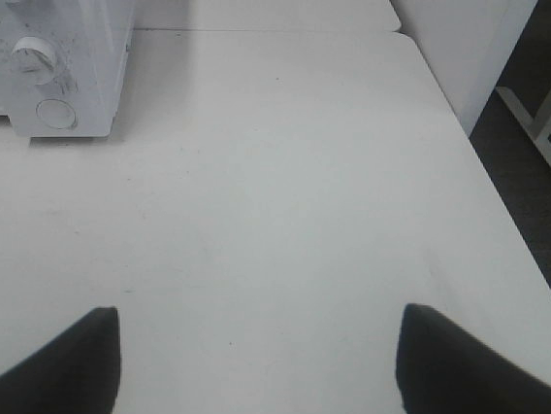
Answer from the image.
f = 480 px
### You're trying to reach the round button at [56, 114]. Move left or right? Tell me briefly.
Horizontally, the round button at [56, 114] is offset from the gripper to the left.

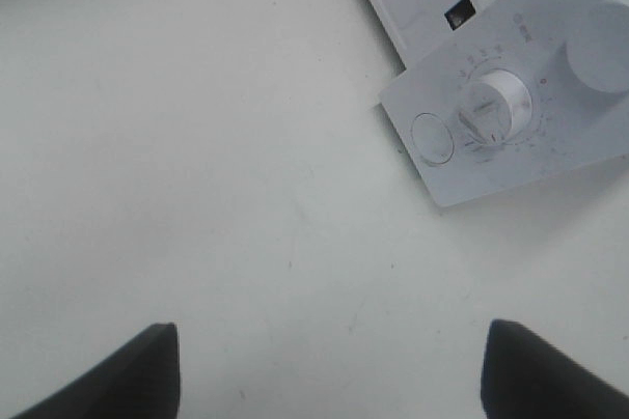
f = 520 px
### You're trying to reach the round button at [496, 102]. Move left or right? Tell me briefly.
Horizontally, the round button at [496, 102] is offset from the gripper to the right.

